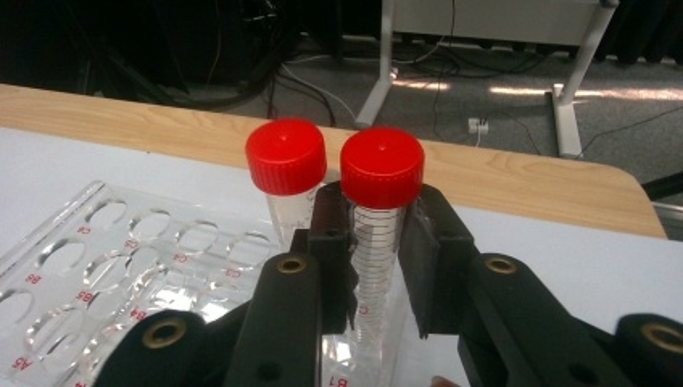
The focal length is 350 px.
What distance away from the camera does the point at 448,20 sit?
4.464 ft

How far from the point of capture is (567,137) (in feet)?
4.062

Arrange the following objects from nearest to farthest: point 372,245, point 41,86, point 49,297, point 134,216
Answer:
point 372,245 < point 49,297 < point 134,216 < point 41,86

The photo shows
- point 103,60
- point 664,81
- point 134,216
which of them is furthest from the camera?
point 664,81

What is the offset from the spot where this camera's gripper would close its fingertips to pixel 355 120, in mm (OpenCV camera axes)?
(51, -306, 1334)

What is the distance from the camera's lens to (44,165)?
0.972 feet

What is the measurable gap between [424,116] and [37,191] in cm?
132.0

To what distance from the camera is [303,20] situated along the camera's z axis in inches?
75.68

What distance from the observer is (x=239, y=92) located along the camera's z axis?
1.557 metres

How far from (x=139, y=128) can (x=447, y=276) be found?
1.265 ft

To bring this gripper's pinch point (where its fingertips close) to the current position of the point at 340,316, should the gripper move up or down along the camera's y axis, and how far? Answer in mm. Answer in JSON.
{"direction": "down", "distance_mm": 22}

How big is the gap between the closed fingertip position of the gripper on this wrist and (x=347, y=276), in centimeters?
3.9

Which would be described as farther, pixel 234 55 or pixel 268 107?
pixel 268 107

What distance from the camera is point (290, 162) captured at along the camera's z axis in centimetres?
8.3

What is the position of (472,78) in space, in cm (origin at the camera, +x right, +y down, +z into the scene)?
(61.4, -53.2, 162.3)

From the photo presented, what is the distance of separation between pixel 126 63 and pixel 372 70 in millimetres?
1076

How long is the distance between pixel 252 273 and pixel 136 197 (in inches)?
2.94

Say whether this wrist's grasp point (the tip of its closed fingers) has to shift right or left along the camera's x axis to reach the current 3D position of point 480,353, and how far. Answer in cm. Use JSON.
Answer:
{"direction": "right", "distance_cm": 1.9}

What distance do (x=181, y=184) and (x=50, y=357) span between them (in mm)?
171

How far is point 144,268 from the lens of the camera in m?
0.135

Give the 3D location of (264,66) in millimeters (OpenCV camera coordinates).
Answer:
(-355, -589, 1637)

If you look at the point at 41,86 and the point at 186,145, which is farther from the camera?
the point at 41,86

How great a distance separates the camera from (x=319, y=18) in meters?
1.632

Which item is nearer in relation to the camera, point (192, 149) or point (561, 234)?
point (561, 234)

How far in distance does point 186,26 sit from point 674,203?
1.723 metres

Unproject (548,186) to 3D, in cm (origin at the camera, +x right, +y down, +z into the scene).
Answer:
(16.8, -0.5, 28.1)

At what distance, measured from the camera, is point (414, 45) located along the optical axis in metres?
1.904
